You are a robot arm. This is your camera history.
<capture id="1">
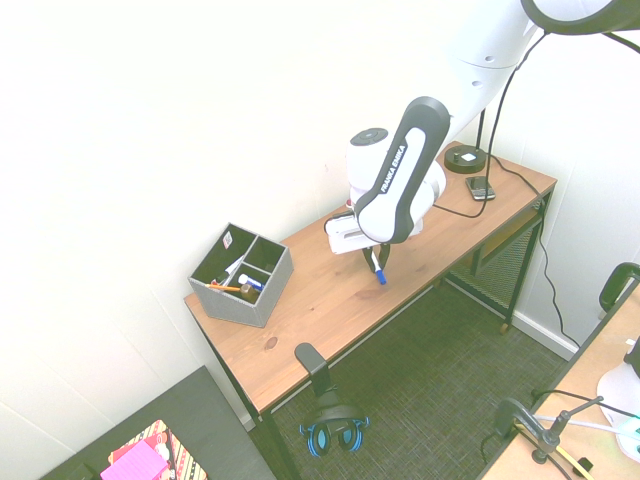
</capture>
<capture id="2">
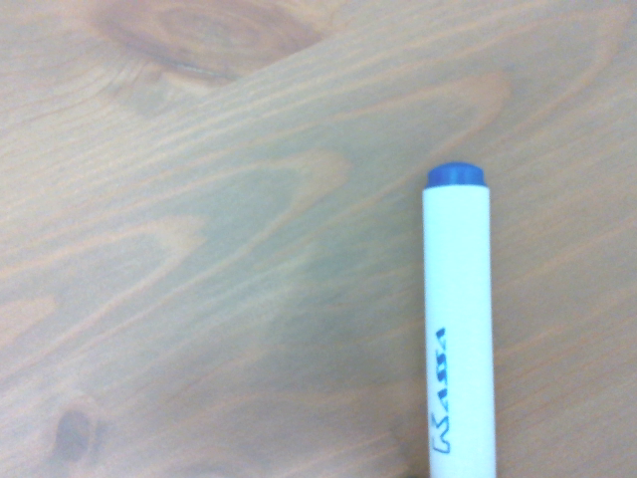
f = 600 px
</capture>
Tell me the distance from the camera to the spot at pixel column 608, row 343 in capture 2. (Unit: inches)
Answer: 5.8
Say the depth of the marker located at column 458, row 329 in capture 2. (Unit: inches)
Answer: 5.0
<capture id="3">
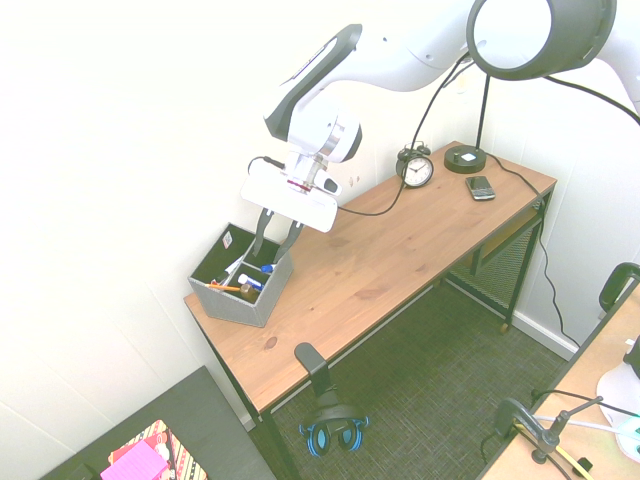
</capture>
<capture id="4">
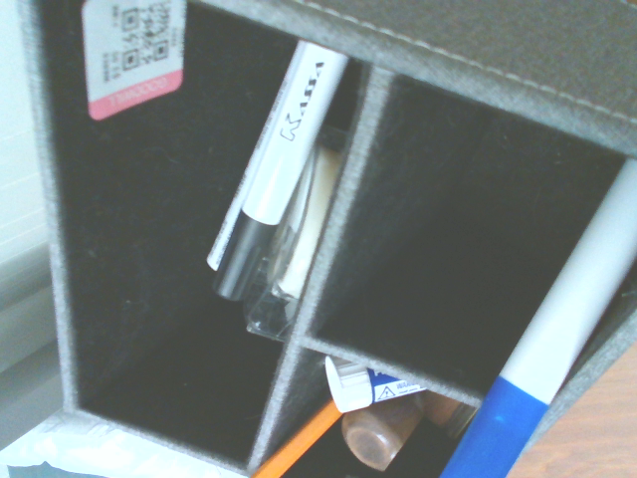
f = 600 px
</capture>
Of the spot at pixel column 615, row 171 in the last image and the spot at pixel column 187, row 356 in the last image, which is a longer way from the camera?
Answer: spot at pixel column 187, row 356 in the last image
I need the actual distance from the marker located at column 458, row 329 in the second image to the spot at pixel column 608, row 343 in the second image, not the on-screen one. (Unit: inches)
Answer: 1.8
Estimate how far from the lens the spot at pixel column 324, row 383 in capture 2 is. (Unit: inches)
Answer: 5.7
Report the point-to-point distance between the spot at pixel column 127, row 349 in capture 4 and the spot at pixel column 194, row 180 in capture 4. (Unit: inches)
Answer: 2.9
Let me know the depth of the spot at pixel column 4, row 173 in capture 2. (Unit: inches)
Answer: 5.8
